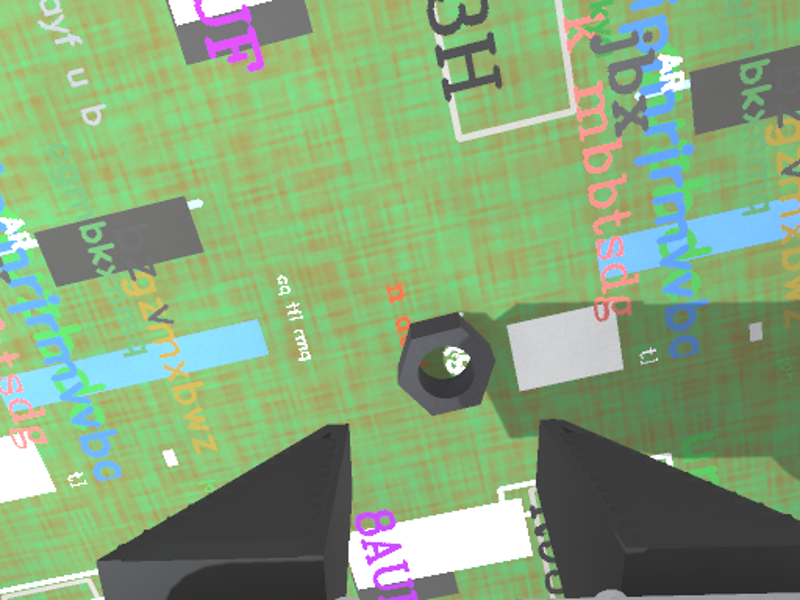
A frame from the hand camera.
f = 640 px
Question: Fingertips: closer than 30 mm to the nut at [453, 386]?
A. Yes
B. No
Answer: B.

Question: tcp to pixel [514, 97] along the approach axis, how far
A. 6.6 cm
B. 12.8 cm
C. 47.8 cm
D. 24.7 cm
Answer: A.

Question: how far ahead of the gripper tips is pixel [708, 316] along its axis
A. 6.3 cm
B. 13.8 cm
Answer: A.

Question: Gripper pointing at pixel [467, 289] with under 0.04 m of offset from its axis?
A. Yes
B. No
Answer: A.

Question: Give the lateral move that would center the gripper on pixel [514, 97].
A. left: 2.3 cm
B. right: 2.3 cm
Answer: B.

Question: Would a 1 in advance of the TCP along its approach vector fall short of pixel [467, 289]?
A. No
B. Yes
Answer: B.

